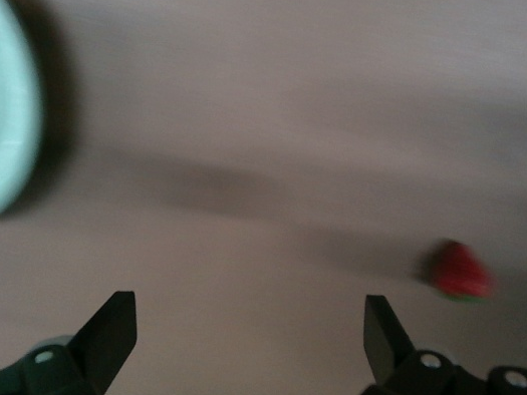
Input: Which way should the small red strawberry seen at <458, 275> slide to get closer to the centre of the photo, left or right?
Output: left
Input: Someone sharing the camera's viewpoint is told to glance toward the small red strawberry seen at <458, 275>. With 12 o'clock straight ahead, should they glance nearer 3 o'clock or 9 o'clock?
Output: 3 o'clock
